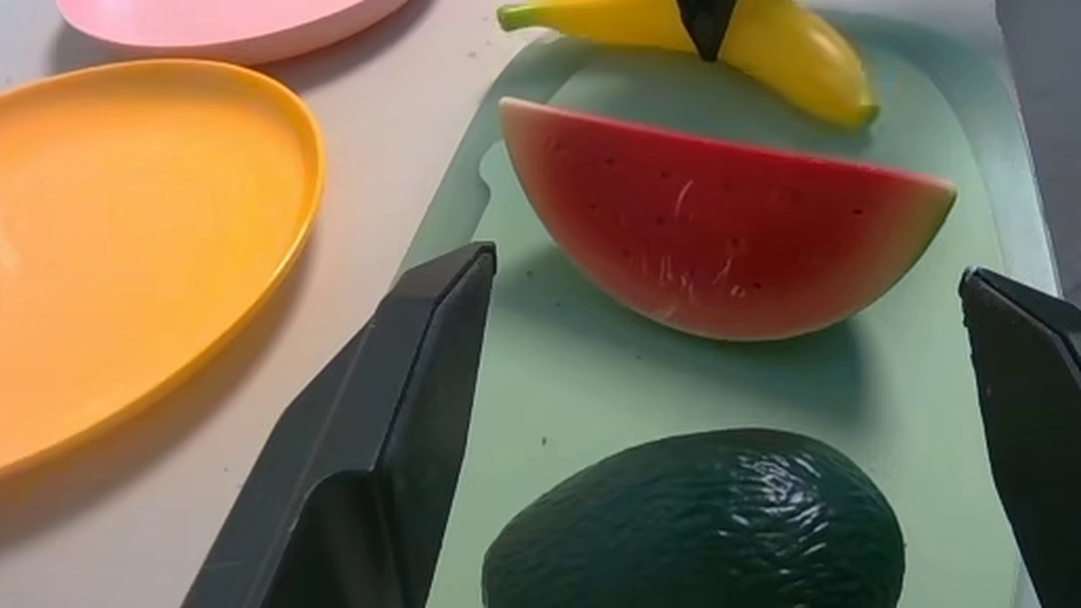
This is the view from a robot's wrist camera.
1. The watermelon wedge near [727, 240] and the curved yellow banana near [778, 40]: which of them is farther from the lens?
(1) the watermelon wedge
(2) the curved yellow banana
(2) the curved yellow banana
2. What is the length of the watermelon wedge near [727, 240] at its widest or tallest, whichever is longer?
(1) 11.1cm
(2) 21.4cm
(1) 11.1cm
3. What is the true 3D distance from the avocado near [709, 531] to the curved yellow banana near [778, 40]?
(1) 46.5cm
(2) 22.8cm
(2) 22.8cm
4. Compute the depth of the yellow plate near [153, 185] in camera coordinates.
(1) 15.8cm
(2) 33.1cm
(2) 33.1cm
